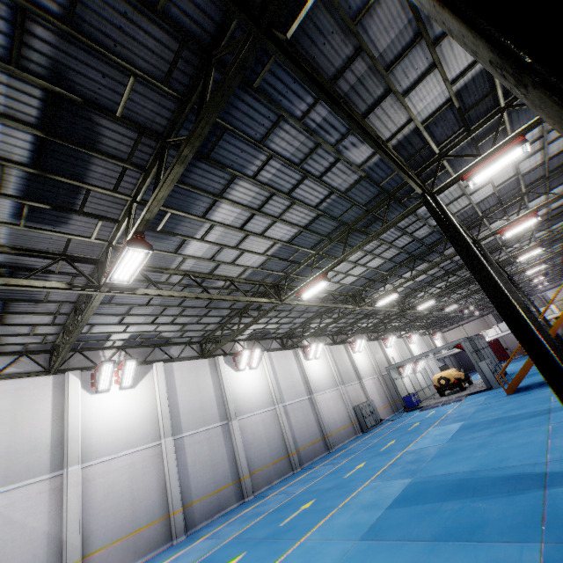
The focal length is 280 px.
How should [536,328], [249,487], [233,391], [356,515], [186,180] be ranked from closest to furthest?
[186,180], [356,515], [536,328], [249,487], [233,391]

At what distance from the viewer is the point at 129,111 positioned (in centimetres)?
540

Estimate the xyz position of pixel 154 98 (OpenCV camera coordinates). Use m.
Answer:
(-2.41, -3.48, 5.34)

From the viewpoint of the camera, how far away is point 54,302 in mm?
9805

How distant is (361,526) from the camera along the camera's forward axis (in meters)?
7.82

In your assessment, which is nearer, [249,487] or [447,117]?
[447,117]

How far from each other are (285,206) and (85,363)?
1236cm

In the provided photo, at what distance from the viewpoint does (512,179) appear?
12.4 meters

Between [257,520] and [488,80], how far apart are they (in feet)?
55.0

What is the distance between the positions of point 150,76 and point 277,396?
1922cm

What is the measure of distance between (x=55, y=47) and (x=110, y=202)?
3.29 meters

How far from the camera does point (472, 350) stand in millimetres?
25656

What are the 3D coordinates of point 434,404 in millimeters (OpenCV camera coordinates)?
(13910, 11185, 25656)

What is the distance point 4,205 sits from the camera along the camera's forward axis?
6270 mm

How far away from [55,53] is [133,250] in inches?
141

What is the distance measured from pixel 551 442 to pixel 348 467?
8.89m

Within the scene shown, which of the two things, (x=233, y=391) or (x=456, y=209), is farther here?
(x=233, y=391)

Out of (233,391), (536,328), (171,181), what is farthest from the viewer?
(233,391)

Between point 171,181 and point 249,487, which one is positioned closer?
point 171,181

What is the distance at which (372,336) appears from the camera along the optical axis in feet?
116

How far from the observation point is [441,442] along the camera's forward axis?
13336 millimetres

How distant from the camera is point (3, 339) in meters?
11.0

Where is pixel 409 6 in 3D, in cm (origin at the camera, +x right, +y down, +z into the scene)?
(239, -514, 527)
